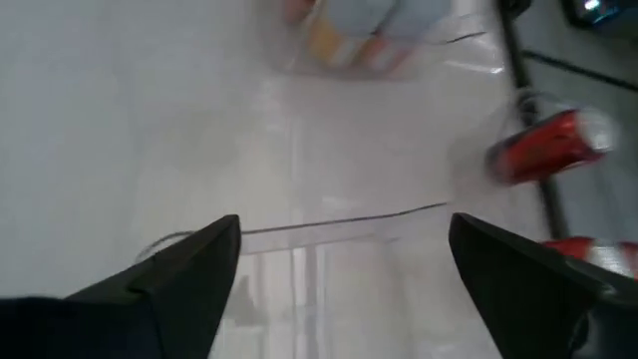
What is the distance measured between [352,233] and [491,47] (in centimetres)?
43.8

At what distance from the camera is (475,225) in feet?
0.31

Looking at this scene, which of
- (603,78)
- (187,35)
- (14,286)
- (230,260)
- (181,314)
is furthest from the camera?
(603,78)

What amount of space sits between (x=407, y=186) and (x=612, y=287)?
337 millimetres

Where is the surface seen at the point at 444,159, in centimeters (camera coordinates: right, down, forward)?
(17.0, -2.8, 43.1)

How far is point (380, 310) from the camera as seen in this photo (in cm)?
33.4

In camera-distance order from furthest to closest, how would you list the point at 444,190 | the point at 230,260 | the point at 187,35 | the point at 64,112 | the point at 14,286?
the point at 444,190, the point at 187,35, the point at 64,112, the point at 14,286, the point at 230,260

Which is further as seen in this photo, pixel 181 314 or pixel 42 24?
pixel 42 24

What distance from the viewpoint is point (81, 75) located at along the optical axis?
0.30 m

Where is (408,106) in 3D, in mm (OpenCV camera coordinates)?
(123, -100, 438)

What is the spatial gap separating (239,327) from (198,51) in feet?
0.95

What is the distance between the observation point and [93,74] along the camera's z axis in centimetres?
30.6

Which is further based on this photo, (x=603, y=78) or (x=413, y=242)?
(x=603, y=78)

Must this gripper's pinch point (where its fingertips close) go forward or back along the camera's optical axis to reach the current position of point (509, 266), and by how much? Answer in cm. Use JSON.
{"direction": "back", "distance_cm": 3.0}

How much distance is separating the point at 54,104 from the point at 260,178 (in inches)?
7.72

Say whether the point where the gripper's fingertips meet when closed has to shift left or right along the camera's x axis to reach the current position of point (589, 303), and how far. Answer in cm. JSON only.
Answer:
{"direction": "right", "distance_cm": 4.0}

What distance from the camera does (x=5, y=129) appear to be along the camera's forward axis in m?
0.27

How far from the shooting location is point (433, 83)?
470mm

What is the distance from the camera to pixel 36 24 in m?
0.30

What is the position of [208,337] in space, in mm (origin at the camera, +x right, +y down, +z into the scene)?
(-28, 41, 82)

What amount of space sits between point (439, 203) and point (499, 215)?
102 mm

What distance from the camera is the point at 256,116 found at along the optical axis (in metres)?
0.35

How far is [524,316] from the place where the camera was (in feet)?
0.24

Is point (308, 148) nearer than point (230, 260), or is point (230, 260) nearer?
point (230, 260)

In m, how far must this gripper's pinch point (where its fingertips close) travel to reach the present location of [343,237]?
0.24

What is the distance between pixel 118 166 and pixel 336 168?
0.22 metres

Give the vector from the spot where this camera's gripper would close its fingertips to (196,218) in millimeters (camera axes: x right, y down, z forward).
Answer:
(-124, 18, 190)
